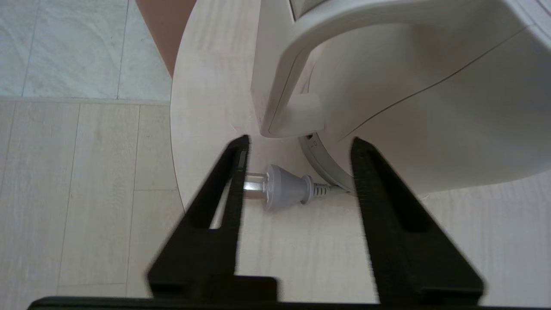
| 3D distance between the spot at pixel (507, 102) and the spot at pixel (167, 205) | 0.99 m. |
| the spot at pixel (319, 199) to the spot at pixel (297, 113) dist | 0.11 m. |
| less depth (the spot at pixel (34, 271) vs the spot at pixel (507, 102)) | The spot at pixel (507, 102). |
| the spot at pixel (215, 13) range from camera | 0.27 m. |
